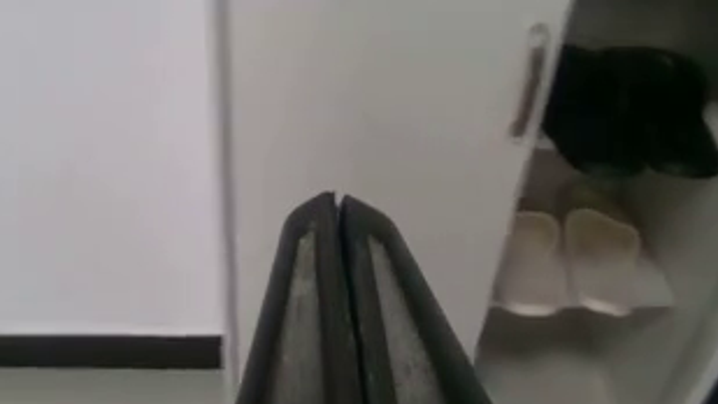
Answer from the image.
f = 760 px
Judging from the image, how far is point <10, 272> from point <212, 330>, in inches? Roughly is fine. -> Approximately 12 in.
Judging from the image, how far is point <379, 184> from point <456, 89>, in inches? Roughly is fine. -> Approximately 4 in.
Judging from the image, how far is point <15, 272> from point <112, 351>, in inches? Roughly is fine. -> Approximately 8 in.
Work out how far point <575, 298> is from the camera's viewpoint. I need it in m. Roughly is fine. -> Close to 0.85 m.
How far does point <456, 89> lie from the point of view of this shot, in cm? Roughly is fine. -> 60 cm, roughly.
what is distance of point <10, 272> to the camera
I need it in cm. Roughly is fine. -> Roughly 102 cm.
